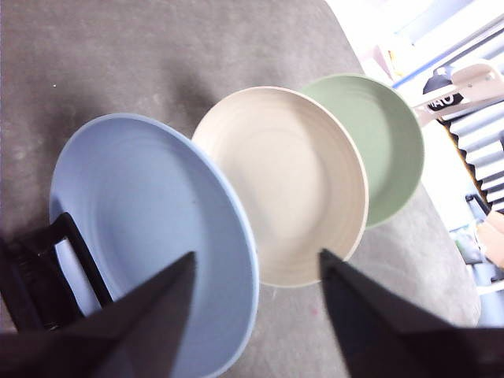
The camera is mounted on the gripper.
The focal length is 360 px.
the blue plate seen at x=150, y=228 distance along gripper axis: 5.7 inches
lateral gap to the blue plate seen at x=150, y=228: 3.3 inches to the left
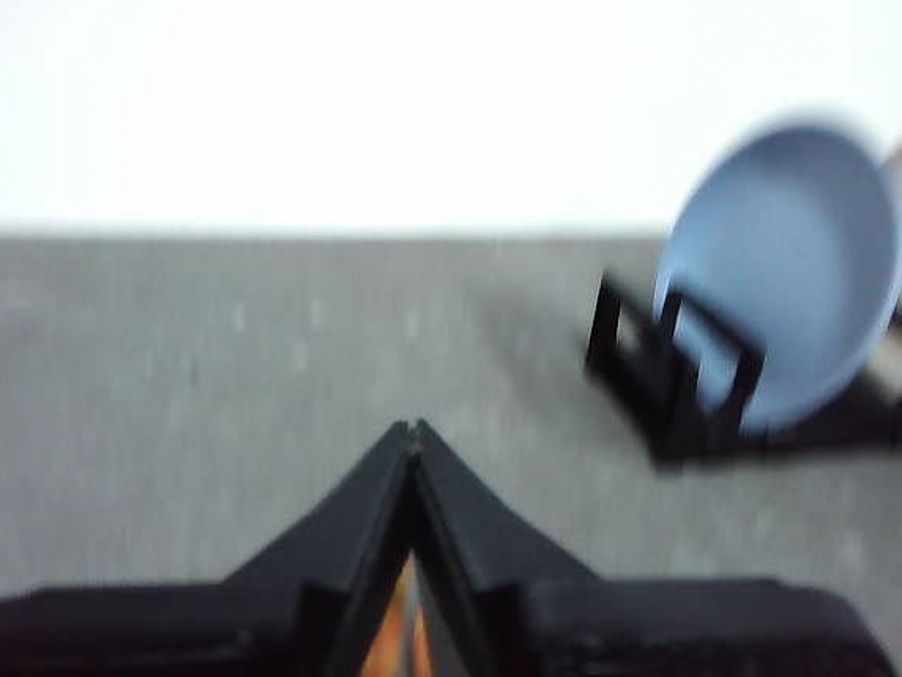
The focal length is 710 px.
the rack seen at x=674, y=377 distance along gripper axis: 11.1 inches
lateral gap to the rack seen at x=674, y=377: 6.2 inches to the right
